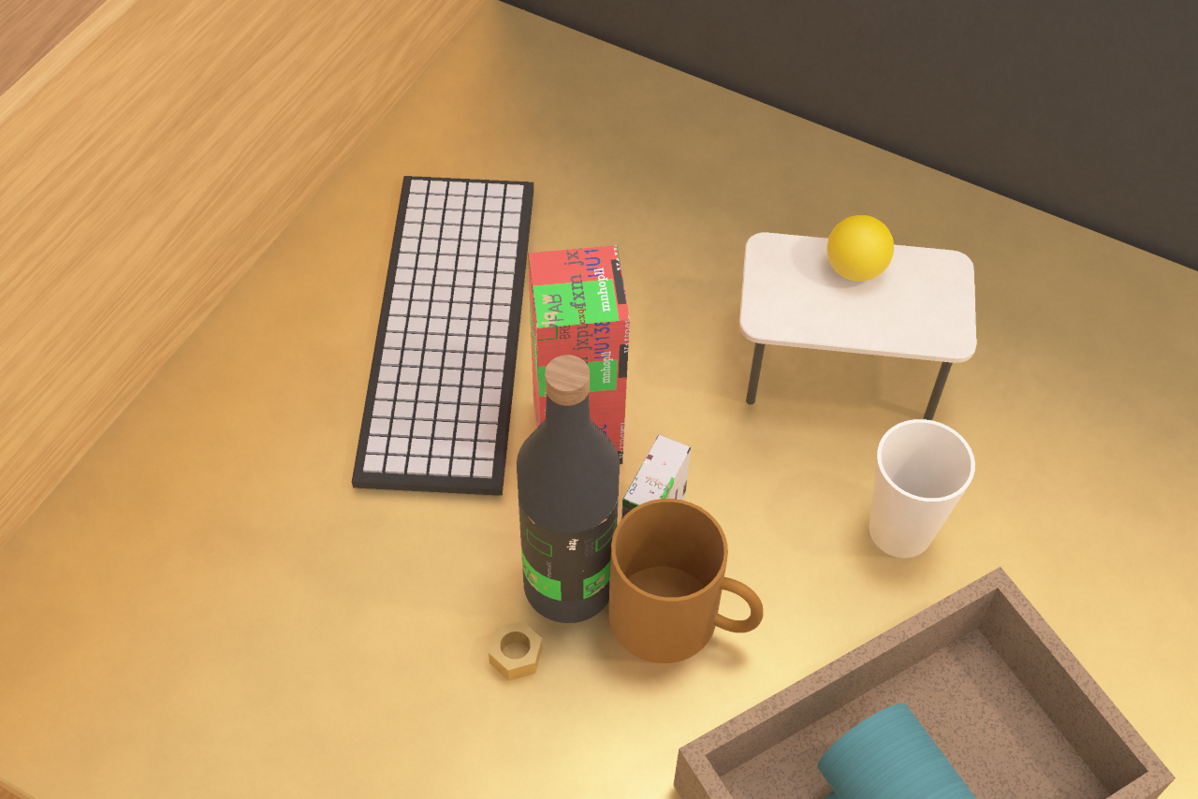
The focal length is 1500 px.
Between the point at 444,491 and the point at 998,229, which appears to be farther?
the point at 998,229

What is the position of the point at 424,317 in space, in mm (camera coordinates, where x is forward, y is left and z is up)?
(1396, 162, 76)

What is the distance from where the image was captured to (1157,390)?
4.517 ft

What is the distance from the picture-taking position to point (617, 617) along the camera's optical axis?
1.197 m

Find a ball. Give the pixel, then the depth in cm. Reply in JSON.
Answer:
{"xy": [860, 248], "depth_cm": 126.0}

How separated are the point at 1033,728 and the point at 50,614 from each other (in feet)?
2.624

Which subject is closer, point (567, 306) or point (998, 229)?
point (567, 306)

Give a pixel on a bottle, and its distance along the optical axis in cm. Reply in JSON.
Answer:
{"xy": [567, 501], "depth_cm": 107.9}

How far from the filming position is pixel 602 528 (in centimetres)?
112.6

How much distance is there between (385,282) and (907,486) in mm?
527

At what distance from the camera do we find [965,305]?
1.290 m

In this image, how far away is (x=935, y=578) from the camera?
4.146ft

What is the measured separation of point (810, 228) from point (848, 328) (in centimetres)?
23.5

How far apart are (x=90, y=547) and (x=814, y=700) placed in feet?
2.021

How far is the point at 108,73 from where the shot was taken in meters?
1.138

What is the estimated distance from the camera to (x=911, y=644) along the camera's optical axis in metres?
1.165

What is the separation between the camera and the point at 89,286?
1228 mm

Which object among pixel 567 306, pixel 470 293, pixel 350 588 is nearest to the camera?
pixel 567 306

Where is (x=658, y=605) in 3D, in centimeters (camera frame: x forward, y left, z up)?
(113.4, -4.5, -15.6)
